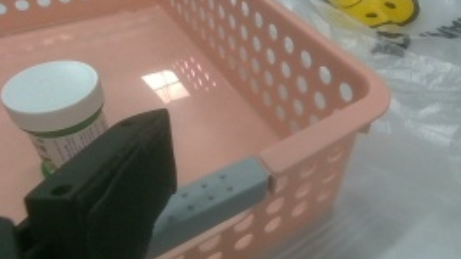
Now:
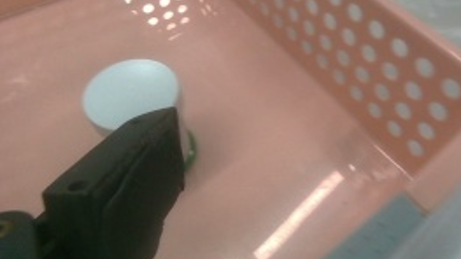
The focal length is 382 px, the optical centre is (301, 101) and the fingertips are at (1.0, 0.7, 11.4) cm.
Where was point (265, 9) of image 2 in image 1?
[212, 42]
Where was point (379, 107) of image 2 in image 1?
[284, 109]
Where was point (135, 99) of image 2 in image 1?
[50, 92]
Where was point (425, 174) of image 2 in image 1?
[281, 143]
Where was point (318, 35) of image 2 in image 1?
[250, 59]
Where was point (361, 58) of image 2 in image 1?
[278, 73]
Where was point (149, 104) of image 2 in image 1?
[62, 95]
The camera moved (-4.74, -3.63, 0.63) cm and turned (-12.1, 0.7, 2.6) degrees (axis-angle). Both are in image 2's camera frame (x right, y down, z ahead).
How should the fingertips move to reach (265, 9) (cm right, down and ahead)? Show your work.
Match in image 1: (212, 42)
Lens distortion: small
Corrected for the turn = (212, 42) rotated by (12.1, -0.7, -2.6) degrees = (197, -40)
Shift in x = 197 - 265 = -68 px
Pixels from centre = 197 - 301 = -104 px
Depth = (focal length * move right - pixels from centre * move ahead) / shift = (382 * (-4.74) - (-104) * 0.63) / (-68) = (-1810.68 - (-65.52)) / (-68) = -1745.16 / (-68) = 25.7 cm
Right of the camera = (x - centre x) * depth / focal length = (265 - 301) * 25.7 / 382 = -2.4 cm
Down from the camera = (y - centre y) * depth / focal length = (9 - 101) * 25.7 / 382 = -6.2 cm
From the fingertips = (right, down, depth) - fingertips = (-2.4, -6.2, 25.7) - (1.0, 0.7, 11.4) = (-3.4, -6.9, 14.3) cm
Between the fingers? no
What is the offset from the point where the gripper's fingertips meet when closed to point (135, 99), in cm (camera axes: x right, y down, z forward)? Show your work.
Match in image 1: (50, 92)
Lens distortion: small
Corrected for the turn = (50, 92) rotated by (12.1, -0.7, -2.6) degrees = (35, 21)
Shift in x = 35 - 135 = -100 px
Pixels from centre = 35 - 301 = -266 px
Depth = (focal length * move right - pixels from centre * move ahead) / shift = (382 * (-4.74) - (-266) * 0.63) / (-100) = (-1810.68 - (-167.58)) / (-100) = -1643.1 / (-100) = 16.4 cm
Right of the camera = (x - centre x) * depth / focal length = (135 - 301) * 16.4 / 382 = -7.1 cm
Down from the camera = (y - centre y) * depth / focal length = (99 - 101) * 16.4 / 382 = -0.1 cm
From the fingertips = (right, down, depth) - fingertips = (-7.1, -0.1, 16.4) - (1.0, 0.7, 11.4) = (-8.1, -0.8, 5.0) cm
Between the fingers? no
